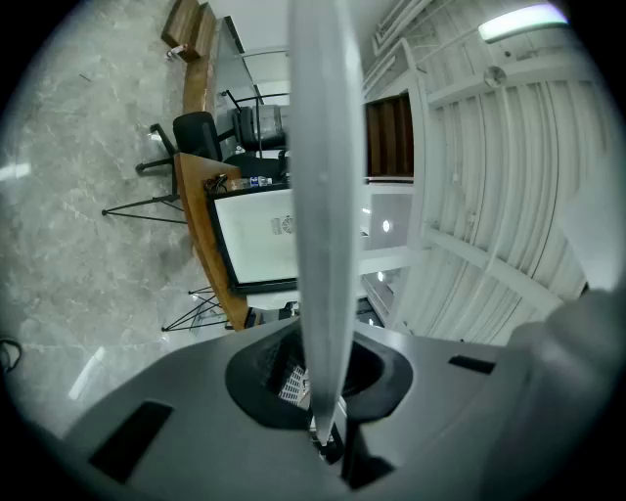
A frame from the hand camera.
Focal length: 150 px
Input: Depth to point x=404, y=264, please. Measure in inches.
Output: 72.3
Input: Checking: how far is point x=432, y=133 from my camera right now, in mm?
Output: 1133
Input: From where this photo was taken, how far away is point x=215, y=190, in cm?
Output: 53.3
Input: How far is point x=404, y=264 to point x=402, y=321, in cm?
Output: 129.2
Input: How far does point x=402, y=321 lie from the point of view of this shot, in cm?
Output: 232.7
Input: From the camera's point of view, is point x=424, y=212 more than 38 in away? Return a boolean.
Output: true
